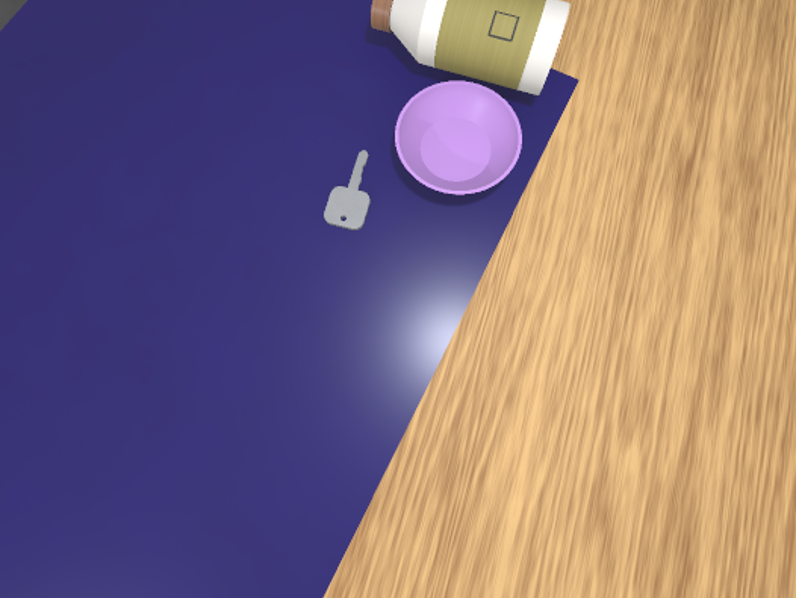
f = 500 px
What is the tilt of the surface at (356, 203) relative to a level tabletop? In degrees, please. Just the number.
0
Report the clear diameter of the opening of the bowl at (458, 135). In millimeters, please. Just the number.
78
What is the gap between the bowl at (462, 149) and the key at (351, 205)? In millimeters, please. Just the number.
26
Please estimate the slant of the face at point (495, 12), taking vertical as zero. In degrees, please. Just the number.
75
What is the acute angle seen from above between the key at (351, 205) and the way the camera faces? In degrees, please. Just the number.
20
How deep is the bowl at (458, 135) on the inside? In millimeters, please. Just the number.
18
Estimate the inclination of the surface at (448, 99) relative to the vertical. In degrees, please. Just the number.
40
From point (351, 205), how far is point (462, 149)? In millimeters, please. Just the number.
85
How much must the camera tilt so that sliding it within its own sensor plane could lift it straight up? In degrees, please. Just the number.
79
